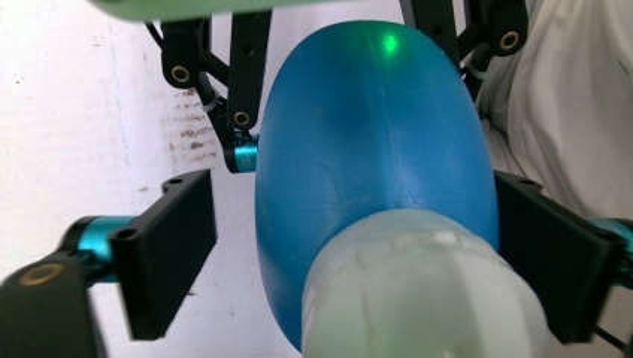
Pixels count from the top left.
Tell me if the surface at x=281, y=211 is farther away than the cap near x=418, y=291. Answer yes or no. Yes.
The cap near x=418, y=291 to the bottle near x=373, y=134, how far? About 0.032 m apart.
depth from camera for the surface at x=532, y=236 0.080 m from the camera.
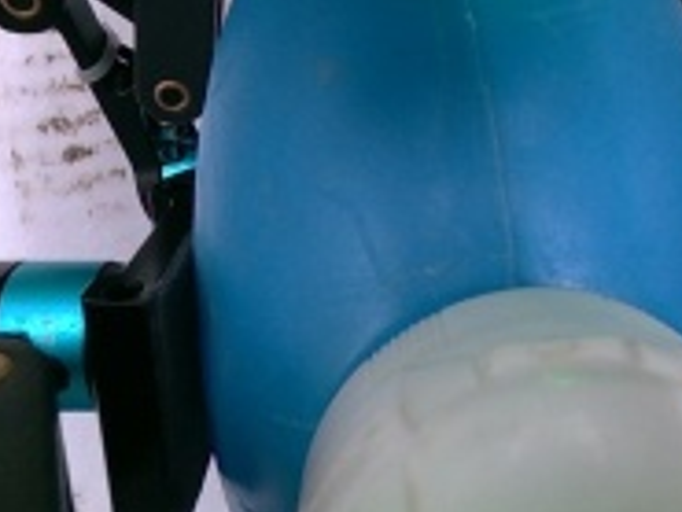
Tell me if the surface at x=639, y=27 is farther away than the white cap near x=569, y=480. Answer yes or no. Yes.
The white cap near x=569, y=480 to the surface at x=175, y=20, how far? About 0.086 m apart.
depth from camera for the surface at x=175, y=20 0.112 m from the camera.
